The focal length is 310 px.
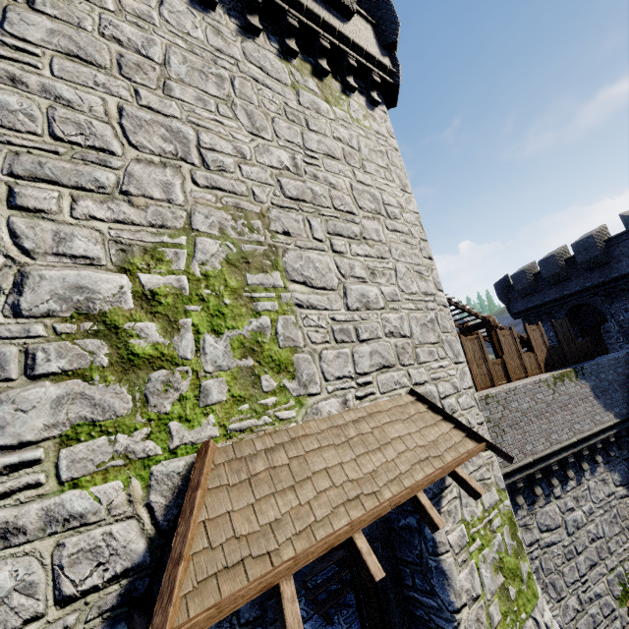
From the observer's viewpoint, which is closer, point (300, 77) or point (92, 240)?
point (92, 240)

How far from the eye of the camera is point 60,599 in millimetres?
2770

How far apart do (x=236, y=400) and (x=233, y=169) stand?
3.87 m

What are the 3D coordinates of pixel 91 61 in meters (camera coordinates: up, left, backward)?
(3.61, 3.18, -4.49)

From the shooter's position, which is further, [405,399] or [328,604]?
[328,604]

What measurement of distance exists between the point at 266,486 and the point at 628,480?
17625mm

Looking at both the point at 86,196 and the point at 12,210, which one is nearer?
the point at 12,210

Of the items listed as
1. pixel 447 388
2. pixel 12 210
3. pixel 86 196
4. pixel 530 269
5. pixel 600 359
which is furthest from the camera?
pixel 530 269

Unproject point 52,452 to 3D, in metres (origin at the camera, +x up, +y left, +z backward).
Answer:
(-1.33, 2.52, -3.02)

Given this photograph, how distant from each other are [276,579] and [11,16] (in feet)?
24.2

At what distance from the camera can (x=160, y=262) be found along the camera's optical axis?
13.8ft

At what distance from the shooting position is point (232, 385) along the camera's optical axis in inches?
168

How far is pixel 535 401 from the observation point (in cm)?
1196

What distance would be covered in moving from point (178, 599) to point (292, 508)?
4.47 ft

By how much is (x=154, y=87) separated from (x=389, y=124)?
23.4 ft

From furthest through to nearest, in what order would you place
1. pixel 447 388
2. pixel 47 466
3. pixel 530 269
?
pixel 530 269
pixel 447 388
pixel 47 466

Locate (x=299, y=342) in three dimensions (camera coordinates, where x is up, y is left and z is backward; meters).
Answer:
(-0.46, 0.25, -5.15)

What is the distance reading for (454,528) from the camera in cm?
599

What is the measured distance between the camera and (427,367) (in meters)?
7.04

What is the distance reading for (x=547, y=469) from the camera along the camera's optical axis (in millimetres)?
11641

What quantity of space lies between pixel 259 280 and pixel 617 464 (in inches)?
691

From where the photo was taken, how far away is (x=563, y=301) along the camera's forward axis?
20594 millimetres

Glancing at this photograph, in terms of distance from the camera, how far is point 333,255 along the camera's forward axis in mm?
6312
